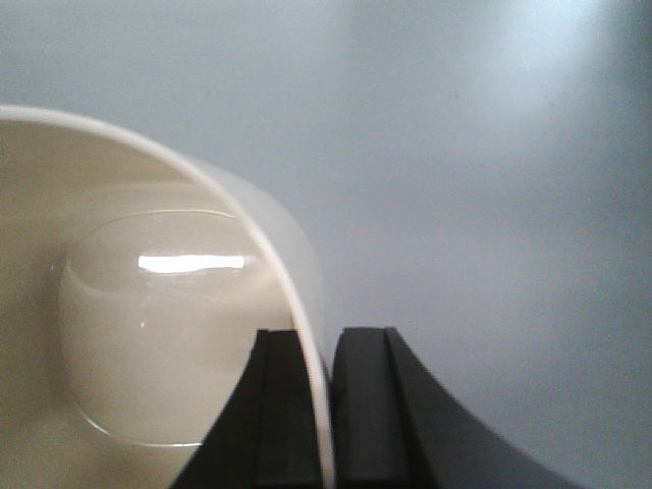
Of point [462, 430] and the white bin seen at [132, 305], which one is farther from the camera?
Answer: white bin seen at [132, 305]
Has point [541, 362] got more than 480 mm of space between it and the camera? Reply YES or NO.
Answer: YES
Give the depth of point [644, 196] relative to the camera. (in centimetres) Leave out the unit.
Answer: 108.7
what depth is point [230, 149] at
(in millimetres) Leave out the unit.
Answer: 1211
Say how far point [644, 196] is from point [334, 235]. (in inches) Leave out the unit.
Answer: 26.3
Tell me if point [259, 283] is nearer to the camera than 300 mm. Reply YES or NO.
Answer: YES
